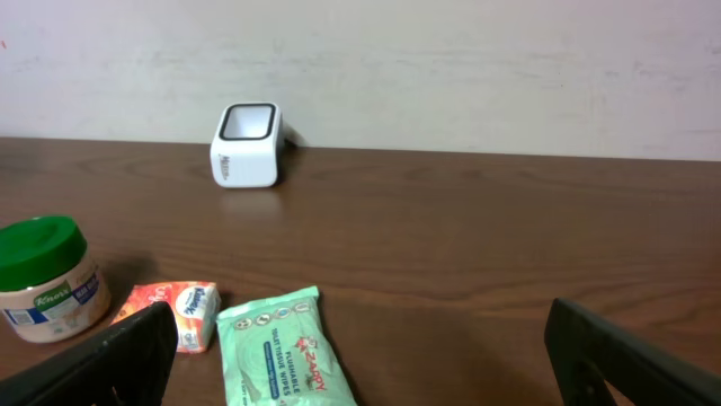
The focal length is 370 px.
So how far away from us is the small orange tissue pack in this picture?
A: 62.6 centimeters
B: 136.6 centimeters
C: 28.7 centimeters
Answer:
C
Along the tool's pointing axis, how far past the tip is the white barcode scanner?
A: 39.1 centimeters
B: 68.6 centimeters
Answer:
A
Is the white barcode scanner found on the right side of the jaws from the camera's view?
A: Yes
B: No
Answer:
B
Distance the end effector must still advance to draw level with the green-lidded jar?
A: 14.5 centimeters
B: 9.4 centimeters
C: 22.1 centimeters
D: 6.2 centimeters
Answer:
A
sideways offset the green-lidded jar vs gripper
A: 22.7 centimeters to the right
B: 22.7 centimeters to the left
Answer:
B
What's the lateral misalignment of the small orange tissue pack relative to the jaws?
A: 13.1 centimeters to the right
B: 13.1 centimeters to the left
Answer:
B
